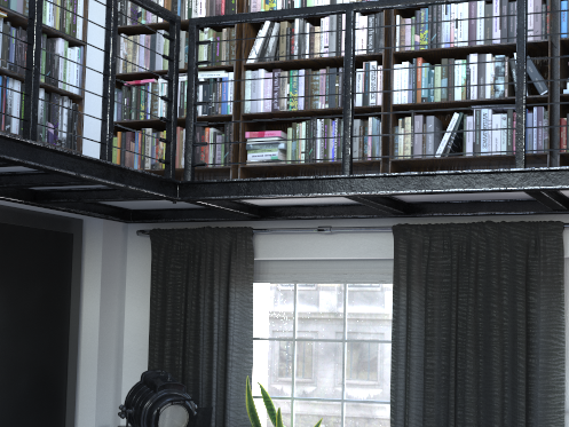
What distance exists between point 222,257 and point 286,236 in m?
0.39

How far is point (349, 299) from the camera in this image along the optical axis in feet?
19.2

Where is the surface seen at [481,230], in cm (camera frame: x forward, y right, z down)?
(530, 104, 9)

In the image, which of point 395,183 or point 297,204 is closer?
point 395,183

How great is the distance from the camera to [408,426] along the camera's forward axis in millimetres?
5318

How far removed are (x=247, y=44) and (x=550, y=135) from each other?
1.85 meters

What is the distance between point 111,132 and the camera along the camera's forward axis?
4670 mm

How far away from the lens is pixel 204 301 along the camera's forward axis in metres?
5.97

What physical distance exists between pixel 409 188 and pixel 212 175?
179 cm

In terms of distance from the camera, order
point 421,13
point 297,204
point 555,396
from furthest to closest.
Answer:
point 297,204
point 421,13
point 555,396

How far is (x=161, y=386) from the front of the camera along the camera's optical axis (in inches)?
206

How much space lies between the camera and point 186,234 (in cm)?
608

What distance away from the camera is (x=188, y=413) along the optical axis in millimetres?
5249

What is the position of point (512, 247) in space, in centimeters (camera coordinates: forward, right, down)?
(521, 119, 18)

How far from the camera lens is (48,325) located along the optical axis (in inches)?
231

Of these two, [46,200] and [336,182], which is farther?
[46,200]

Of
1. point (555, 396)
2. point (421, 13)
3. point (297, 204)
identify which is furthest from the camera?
point (297, 204)

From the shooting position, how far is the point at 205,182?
5.08 m

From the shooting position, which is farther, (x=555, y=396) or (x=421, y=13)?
(x=421, y=13)

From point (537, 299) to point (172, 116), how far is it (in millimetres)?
2076

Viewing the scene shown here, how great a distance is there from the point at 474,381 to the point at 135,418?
69.1 inches

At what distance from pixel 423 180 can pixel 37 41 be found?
1.74m

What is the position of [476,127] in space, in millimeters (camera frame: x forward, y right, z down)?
(5211, 997, -446)
